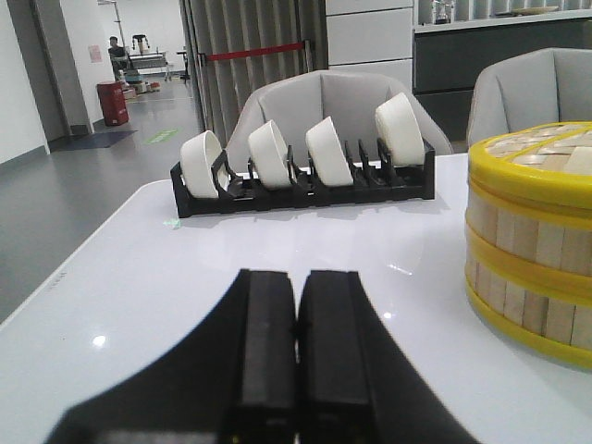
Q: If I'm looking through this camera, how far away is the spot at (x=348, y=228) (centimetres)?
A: 62.4
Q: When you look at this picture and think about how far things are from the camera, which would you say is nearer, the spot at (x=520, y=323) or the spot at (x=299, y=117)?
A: spot at (x=520, y=323)
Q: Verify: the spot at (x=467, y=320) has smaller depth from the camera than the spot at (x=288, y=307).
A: no
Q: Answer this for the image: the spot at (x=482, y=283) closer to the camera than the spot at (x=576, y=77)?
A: yes
